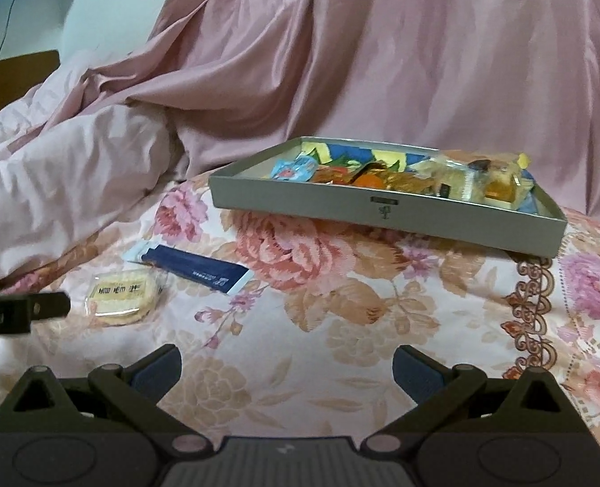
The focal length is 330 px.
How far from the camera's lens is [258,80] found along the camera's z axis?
1.600ft

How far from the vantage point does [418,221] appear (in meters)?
0.262

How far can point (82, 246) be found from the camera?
1.225 ft

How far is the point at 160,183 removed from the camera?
0.533 m

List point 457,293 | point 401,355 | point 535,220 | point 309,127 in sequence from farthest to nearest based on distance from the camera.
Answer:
point 309,127 > point 457,293 > point 535,220 > point 401,355

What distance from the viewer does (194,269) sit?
343mm

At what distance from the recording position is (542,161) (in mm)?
488

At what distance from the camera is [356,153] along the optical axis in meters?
0.500

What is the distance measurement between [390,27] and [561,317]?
22.17 inches

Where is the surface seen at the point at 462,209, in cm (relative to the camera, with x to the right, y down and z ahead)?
(13.0, -2.9, 24.0)

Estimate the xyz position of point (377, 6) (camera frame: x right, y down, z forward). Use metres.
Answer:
(0.155, -0.466, 0.512)

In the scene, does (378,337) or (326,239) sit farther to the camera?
(326,239)

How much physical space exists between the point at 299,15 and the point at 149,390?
0.573m

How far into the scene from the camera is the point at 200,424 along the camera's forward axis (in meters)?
0.187

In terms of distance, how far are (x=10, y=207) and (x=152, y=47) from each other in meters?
0.391

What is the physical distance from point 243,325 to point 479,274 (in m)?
0.215

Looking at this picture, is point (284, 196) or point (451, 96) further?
point (451, 96)

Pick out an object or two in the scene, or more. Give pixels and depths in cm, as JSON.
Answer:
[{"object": "biscuit", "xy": [122, 299], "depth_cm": 27.4}, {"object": "blue packet", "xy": [198, 270], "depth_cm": 34.1}, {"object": "grey shallow box", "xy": [390, 216], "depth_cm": 27.1}]
